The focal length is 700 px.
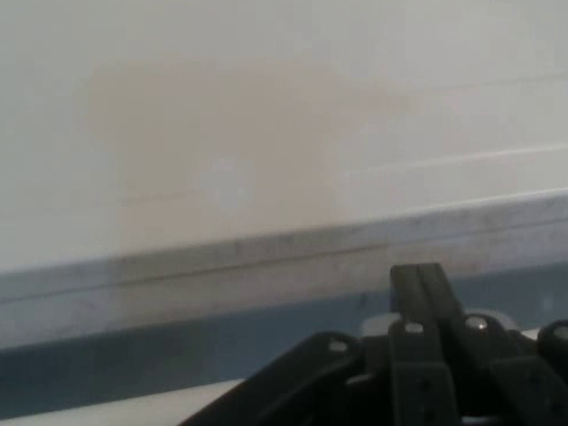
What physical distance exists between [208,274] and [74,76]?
0.092 metres

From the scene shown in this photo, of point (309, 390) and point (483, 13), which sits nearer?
point (309, 390)

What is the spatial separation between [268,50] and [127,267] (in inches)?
4.06

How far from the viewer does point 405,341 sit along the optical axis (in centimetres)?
13.1

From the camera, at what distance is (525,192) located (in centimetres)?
23.9

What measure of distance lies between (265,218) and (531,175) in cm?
9.4

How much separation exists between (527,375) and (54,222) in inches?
6.33

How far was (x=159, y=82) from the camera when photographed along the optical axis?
26.1 centimetres

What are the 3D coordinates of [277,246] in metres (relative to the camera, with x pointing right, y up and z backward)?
(-0.002, -0.011, -0.232)

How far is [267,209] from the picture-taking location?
0.231 metres

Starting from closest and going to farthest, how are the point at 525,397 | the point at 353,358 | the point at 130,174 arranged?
1. the point at 525,397
2. the point at 353,358
3. the point at 130,174

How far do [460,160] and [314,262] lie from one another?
2.47 inches

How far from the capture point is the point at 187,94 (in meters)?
0.258

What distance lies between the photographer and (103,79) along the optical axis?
0.261 meters

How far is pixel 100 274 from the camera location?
0.744 ft

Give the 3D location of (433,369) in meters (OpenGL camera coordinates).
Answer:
(0.025, -0.026, -0.117)

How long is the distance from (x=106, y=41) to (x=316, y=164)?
99 millimetres

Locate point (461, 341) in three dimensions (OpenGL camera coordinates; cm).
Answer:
(3.3, -2.4, -13.2)

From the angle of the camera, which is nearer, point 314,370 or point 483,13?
point 314,370

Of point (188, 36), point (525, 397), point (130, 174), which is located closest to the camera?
point (525, 397)

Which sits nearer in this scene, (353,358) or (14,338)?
(353,358)

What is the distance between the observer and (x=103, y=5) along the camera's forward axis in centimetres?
28.2

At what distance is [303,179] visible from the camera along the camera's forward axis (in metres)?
0.239
